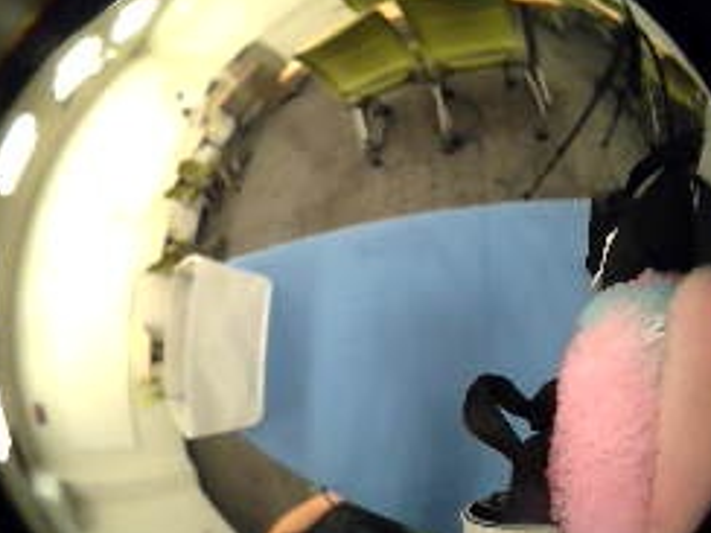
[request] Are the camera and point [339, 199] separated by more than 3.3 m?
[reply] no
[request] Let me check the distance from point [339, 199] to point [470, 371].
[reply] Somewhere around 1.285 m.
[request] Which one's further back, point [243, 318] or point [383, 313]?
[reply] Farther: point [243, 318]
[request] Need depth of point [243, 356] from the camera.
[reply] It's 0.388 m away.
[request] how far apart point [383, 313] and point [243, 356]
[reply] I'd say 0.293 m.
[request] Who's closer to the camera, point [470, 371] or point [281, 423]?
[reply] Looks like point [470, 371].
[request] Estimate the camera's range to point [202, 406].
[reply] About 0.306 m.
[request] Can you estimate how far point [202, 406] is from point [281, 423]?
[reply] approx 0.150 m
